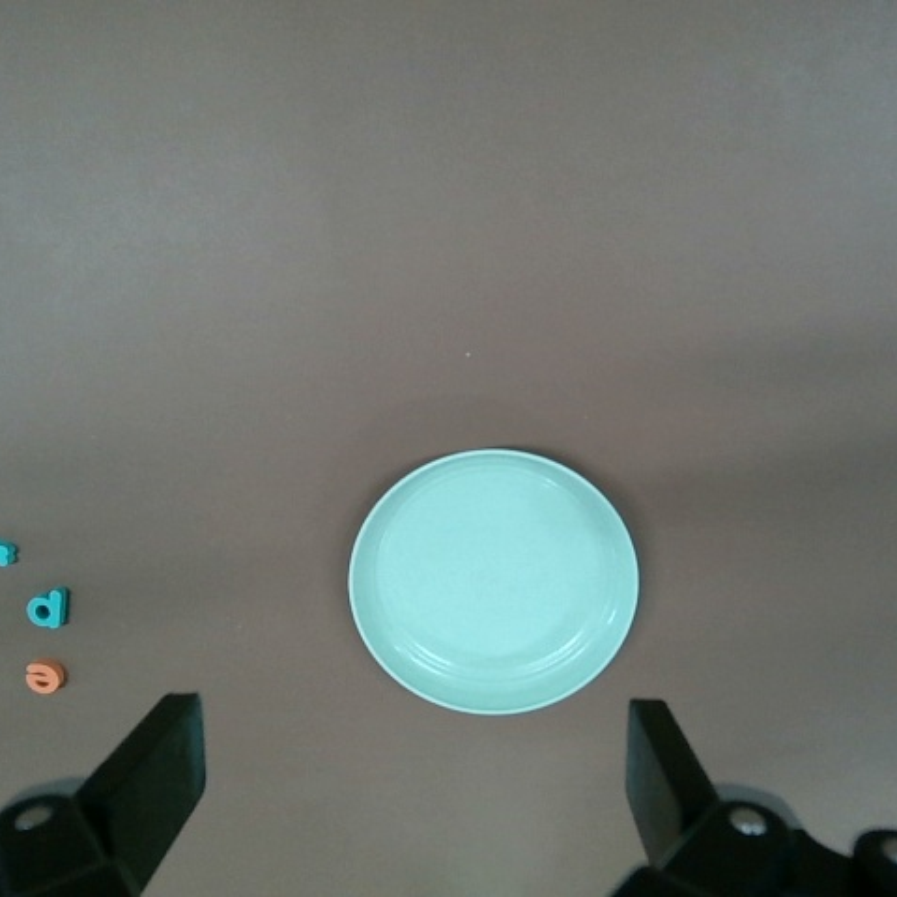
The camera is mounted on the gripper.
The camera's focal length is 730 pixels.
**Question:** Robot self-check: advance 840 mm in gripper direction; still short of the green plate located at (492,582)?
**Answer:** No.

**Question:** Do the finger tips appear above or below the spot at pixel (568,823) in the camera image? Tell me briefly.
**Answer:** In the camera image, the finger tips are above the spot at pixel (568,823).

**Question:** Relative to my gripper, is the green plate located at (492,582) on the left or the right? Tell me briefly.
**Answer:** Right!

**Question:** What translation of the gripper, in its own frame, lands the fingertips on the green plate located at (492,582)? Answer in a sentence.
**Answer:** Move the gripper 30 mm right, 73 mm down and 344 mm forward.

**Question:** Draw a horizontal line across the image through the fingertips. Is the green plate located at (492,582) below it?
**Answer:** No.

